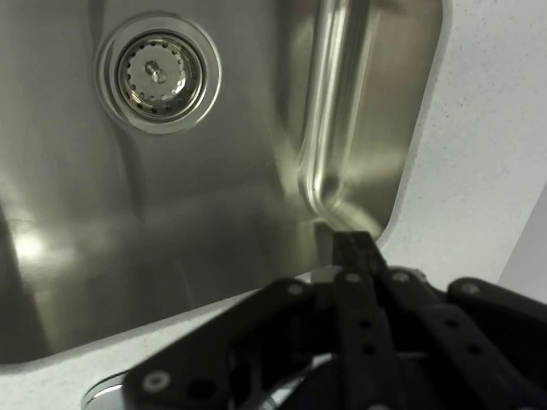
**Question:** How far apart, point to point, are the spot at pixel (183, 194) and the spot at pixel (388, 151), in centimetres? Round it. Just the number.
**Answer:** 22

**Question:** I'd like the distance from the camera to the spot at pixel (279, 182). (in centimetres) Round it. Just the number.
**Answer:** 50

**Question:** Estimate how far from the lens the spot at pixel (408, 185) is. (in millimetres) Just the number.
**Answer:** 400

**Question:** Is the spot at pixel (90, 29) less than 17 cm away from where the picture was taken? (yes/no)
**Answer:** No

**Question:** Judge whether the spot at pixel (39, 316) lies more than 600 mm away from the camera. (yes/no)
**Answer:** No

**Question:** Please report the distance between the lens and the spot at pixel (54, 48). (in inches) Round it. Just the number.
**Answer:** 13

